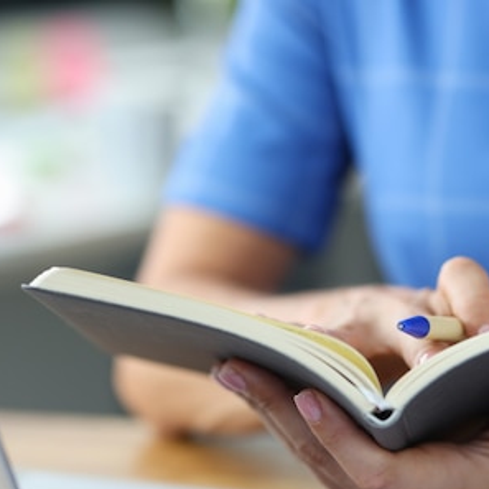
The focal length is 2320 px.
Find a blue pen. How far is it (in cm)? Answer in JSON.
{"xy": [432, 328], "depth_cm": 112.0}
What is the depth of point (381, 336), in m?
1.193
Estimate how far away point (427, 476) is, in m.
1.123
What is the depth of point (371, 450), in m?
1.105
